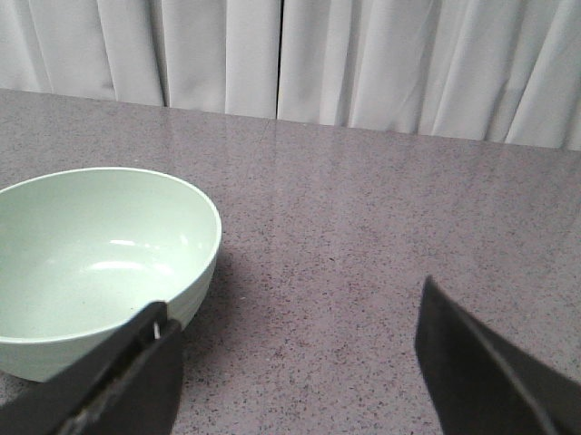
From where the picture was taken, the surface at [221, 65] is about 75.2 cm away.
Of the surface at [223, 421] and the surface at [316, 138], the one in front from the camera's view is the surface at [223, 421].
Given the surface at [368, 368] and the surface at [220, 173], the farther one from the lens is the surface at [220, 173].
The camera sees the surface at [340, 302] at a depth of 42.4 cm.
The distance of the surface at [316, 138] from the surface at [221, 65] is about 20.2 cm.
